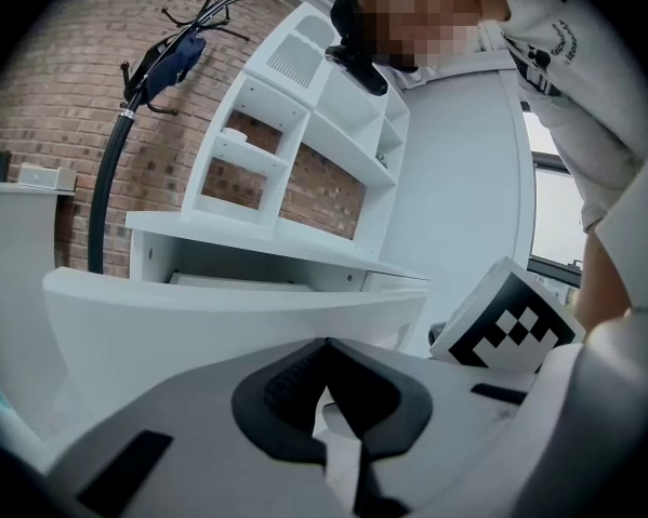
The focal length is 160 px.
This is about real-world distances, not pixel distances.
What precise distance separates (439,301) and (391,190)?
0.84 metres

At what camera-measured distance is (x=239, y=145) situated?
42.2 centimetres

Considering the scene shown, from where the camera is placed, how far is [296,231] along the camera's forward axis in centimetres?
87.8

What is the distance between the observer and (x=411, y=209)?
1.23m

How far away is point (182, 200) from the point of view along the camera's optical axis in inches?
22.40

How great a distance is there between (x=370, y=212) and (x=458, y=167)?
0.81m

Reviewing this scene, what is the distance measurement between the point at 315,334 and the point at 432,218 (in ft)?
4.39

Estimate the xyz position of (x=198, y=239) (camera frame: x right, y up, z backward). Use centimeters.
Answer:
(-13.1, 2.0, -14.6)

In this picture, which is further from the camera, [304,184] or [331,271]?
[304,184]

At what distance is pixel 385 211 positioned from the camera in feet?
3.36

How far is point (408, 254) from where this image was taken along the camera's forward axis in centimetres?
121.5

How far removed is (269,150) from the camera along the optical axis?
29.03 inches

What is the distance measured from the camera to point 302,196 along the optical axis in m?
0.93

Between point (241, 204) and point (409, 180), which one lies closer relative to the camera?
point (241, 204)

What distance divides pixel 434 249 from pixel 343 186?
2.643 ft

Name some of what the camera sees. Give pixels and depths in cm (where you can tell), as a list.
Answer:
- white drawer (197, 332): 7.4 cm
- tabletop (251, 233)
- brick wall (44, 94)

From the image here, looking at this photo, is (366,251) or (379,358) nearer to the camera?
(379,358)

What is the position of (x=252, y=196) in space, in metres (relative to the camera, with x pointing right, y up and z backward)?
(-0.360, 0.317, -0.760)
